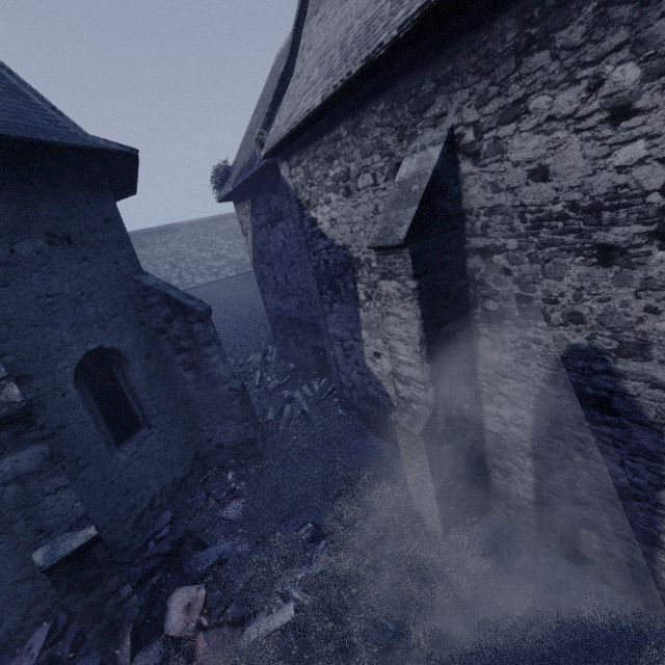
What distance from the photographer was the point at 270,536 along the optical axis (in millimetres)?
5871

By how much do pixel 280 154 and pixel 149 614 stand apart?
8.52 metres

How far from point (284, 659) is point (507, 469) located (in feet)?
12.9

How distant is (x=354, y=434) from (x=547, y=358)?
17.8 ft

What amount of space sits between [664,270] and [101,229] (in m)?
7.93

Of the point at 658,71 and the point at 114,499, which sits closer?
the point at 658,71

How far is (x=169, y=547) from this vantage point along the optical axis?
5.52 m

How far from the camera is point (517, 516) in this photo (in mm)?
5203

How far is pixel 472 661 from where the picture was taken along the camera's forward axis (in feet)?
12.1

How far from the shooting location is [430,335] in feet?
14.0

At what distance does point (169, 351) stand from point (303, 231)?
3.98 meters

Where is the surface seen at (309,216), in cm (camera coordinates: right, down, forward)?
(-51, -255, 732)

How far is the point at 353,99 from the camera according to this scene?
5020 mm

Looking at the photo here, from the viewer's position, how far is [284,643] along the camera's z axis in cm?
439

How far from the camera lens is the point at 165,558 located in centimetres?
540

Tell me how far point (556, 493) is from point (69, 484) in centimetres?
635

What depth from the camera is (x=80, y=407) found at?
549cm

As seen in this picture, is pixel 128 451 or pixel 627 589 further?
pixel 128 451

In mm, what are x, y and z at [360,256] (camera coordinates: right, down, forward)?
(519, -1439, 6266)

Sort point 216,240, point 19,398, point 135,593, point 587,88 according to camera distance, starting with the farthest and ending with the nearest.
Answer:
1. point 216,240
2. point 135,593
3. point 19,398
4. point 587,88

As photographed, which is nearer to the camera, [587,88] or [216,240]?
[587,88]

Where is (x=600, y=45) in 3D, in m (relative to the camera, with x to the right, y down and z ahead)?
(2.13, -2.29, 2.64)

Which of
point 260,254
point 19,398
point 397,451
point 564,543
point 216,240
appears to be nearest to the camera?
point 19,398
